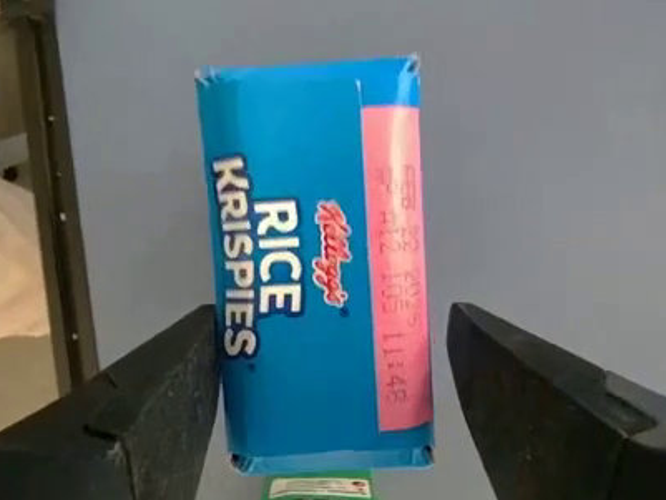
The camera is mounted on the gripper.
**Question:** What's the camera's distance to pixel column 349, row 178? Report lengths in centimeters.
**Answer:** ~8.9 centimeters.

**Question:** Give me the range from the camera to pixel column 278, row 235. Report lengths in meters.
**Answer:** ~0.090 meters.

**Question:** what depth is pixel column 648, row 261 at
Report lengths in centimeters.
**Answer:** ~21.3 centimeters.

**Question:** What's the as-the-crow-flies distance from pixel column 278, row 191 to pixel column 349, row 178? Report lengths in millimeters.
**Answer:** ~12 millimeters.

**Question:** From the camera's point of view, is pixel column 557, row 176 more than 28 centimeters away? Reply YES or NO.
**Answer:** NO.

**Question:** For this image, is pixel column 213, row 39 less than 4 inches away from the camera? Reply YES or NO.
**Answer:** NO.

